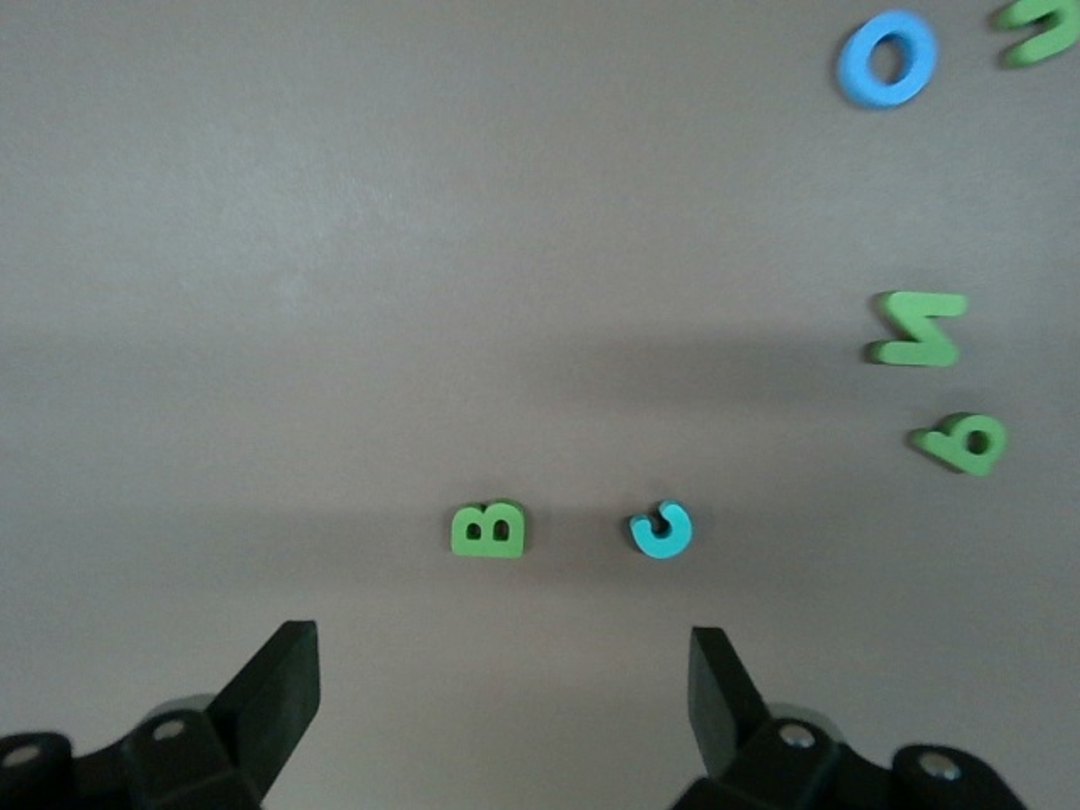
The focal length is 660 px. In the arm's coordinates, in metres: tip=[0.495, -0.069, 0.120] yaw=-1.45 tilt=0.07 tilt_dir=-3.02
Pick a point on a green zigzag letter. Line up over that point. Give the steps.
Green zigzag letter: at (1036, 46)
Going straight down, the gripper lands at: (521, 510)
Error right in the image ≈ 0.201 m
Error up in the image ≈ 0.182 m
Image right, in the arm's axes = (cos(yaw), sin(yaw)) = (cos(-1.45), sin(-1.45)) = (0.121, -0.993)
Image up, in the arm's axes = (-sin(yaw), cos(yaw)) = (0.993, 0.121)
Move = error right × image right + error up × image up = 0.201 × (0.121, -0.993) + 0.182 × (0.993, 0.121) = (0.205, -0.178) m
Goal = tip + move = (0.495, -0.069) + (0.205, -0.178) = (0.700, -0.247) m
Length of the move = √(0.205² + (-0.178)²) = 0.271 m
Lined up before the move (within 0.02 m)? 0.271 ≥ 0.02, so no
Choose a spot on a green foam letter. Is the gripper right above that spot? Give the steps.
Green foam letter: at (969, 442)
Going straight down, the gripper lands at: (521, 510)
Error right in the image ≈ 0.196 m
Error up in the image ≈ 0.025 m
Image right, in the arm's axes = (cos(yaw), sin(yaw)) = (cos(-1.45), sin(-1.45)) = (0.121, -0.993)
Image up, in the arm's axes = (-sin(yaw), cos(yaw)) = (0.993, 0.121)
Move = error right × image right + error up × image up = 0.196 × (0.121, -0.993) + 0.025 × (0.993, 0.121) = (0.049, -0.192) m
Goal = tip + move = (0.495, -0.069) + (0.049, -0.192) = (0.544, -0.261) m
Length of the move = √(0.049² + (-0.192)²) = 0.198 m
Lined up (within 0.02 m)? 0.198 ≥ 0.02, so no
